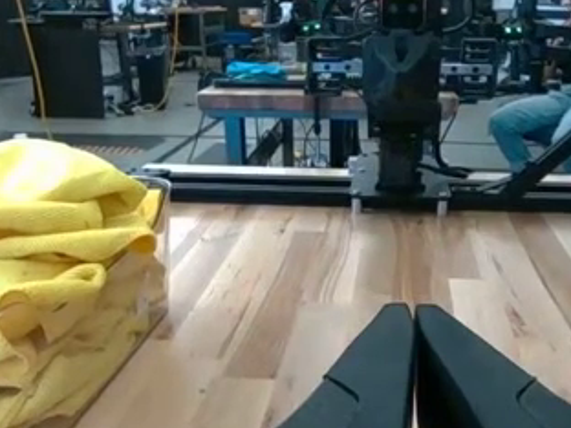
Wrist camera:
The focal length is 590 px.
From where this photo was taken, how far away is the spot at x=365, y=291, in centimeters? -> 54.0 cm
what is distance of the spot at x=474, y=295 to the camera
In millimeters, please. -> 521 mm
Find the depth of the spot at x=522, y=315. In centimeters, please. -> 48.0 cm
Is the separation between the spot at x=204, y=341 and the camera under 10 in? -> No
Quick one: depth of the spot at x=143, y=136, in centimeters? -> 460.2 cm
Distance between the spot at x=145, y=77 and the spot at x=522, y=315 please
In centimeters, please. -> 494.8 cm
